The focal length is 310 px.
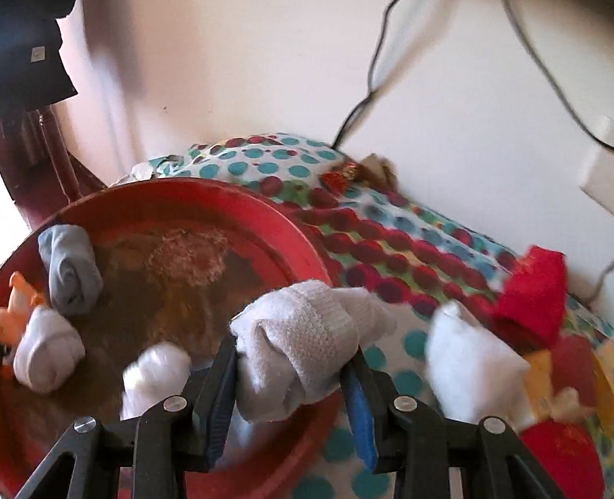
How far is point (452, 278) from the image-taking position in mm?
272

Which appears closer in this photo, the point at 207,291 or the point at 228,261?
the point at 207,291

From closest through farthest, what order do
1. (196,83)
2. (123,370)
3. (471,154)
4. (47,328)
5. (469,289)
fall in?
(47,328)
(123,370)
(469,289)
(471,154)
(196,83)

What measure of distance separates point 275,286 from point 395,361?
11.2 cm

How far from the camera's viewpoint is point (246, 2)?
1.103ft

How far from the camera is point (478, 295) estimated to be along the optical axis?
0.26 metres

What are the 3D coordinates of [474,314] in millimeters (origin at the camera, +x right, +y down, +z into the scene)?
(150, 56, 242)

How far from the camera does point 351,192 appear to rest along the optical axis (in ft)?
1.17

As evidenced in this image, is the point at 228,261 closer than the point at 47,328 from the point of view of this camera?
No

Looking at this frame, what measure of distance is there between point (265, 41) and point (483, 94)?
295mm

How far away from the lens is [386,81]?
0.999 ft

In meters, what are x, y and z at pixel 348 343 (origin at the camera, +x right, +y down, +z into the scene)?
(0.013, 0.030, 0.094)

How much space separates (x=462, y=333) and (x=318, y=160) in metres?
0.26

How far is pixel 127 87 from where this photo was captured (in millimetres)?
657

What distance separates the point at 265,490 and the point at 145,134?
85.6 cm

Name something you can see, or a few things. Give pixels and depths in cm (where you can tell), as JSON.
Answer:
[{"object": "round red tray", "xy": [281, 226], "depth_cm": 26.1}, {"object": "grey-blue sock roll", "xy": [68, 271], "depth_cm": 18.5}, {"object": "white rolled sock", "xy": [301, 342], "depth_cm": 8.9}, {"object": "white sock roll", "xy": [47, 353], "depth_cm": 14.0}, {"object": "orange toy animal", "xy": [12, 309]}]

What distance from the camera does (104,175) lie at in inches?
46.37

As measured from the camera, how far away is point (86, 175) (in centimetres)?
137.1
